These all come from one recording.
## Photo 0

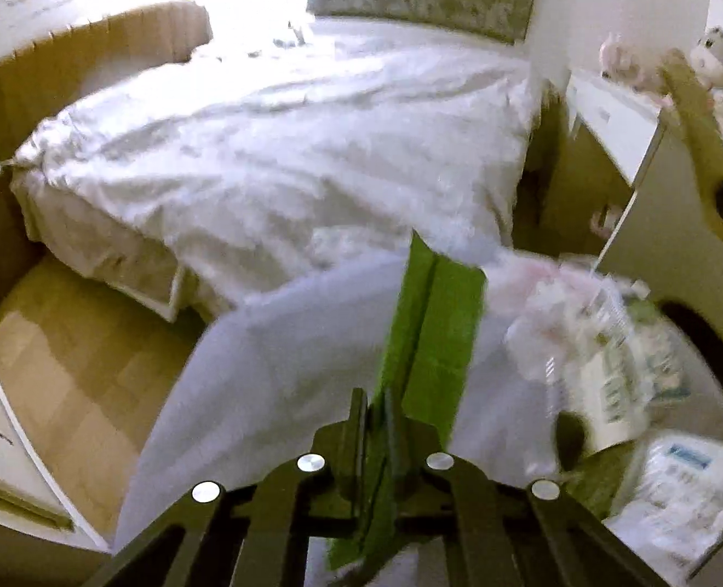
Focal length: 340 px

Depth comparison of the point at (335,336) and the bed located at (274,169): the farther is the bed located at (274,169).
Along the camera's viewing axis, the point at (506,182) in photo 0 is 26.1 inches out.
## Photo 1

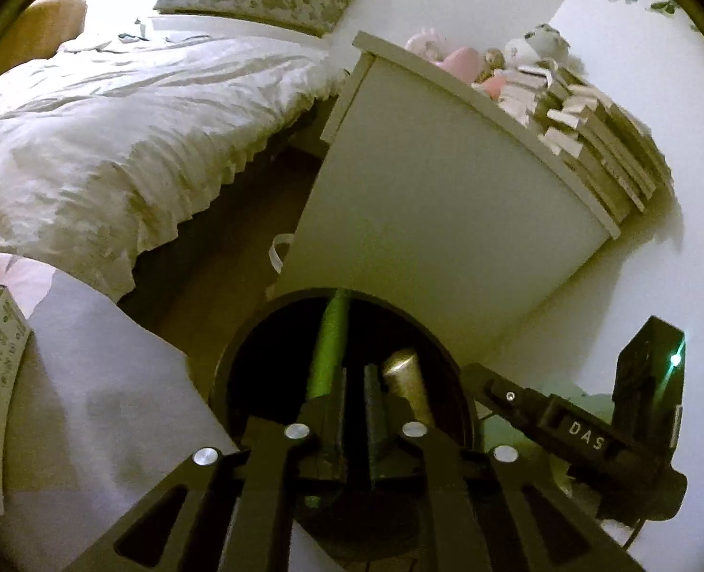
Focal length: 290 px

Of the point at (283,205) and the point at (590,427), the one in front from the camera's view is the point at (590,427).
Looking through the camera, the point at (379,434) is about 2.8 inches away.
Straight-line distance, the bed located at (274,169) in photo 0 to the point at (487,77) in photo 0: 41.6 inches.
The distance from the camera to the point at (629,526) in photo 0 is 4.4 inches.
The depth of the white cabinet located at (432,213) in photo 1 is 18.6 inches.
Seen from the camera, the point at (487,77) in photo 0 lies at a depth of 42.3 inches.
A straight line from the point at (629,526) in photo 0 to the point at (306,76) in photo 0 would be 66.8 inches long.
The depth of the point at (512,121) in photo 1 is 13.0 inches.
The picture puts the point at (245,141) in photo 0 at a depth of 26.8 inches.
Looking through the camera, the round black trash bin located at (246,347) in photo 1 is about 9.7 inches away.
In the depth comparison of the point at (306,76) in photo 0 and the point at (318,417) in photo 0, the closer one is the point at (318,417) in photo 0.
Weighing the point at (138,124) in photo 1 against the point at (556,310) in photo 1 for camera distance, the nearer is the point at (138,124) in photo 1.
